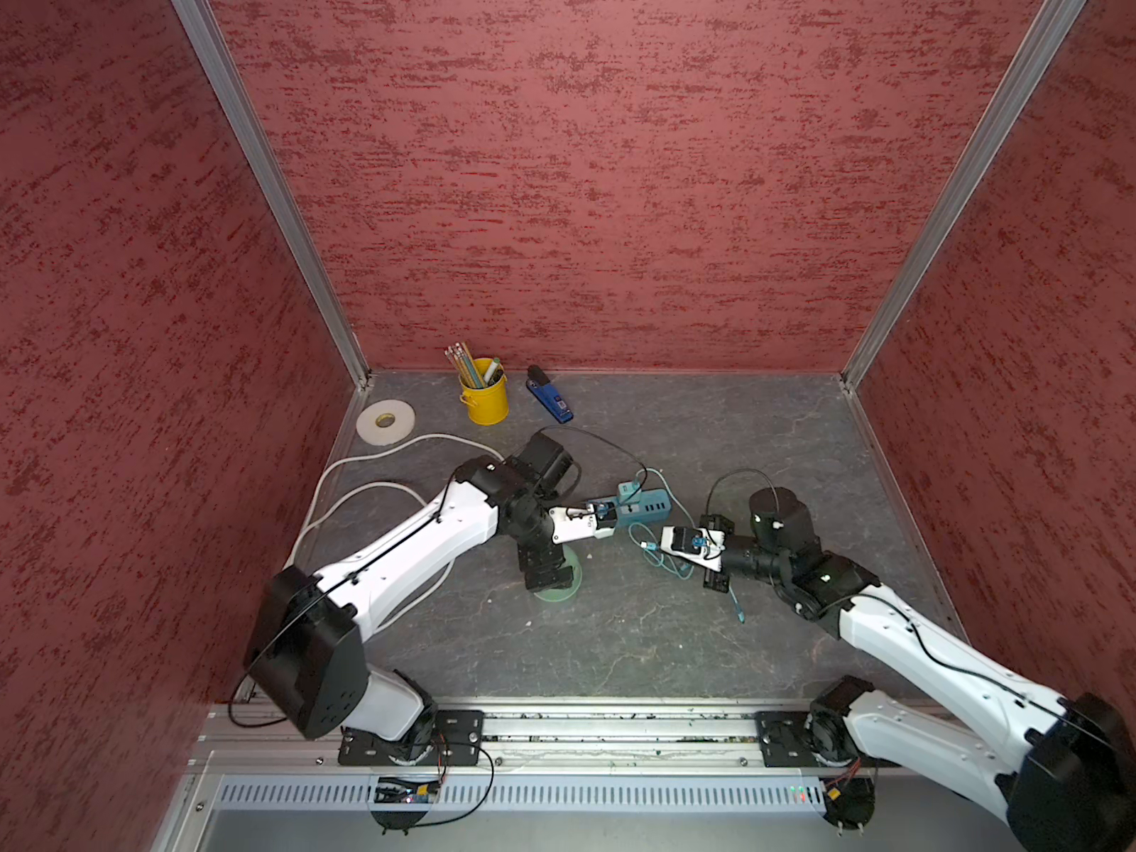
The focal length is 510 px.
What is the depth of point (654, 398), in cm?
119.1
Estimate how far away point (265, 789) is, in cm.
71.7
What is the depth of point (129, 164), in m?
0.633
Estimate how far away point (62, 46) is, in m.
0.551
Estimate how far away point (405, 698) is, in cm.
61.3
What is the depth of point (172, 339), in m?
0.701
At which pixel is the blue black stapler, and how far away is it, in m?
(537, 381), 1.176 m
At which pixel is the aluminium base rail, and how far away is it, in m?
(500, 778), 0.728 m
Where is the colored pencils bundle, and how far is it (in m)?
(458, 353), 1.023 m
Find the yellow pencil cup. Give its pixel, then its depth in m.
(487, 404), 1.077 m
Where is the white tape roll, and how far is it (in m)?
(380, 422), 1.131 m
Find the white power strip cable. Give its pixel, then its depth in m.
(309, 529), 0.995 m
